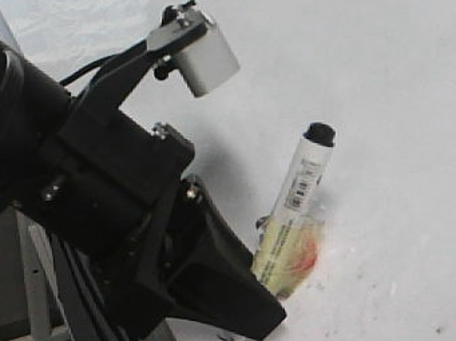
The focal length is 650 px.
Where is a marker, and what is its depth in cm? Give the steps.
Pixel: (274, 256)
Edge pixels: (276, 201), (308, 212)
Size in pixels = √((308 - 276)² + (212 - 201)²) = 34 px
Actual size ≈ 1.7 cm
Distance from the camera = focal length · actual size / size in pixels = 650 · 1.7 / 34 = 32.5 cm
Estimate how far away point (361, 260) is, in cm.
32.9
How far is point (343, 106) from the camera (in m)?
0.37
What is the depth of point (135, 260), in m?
0.28
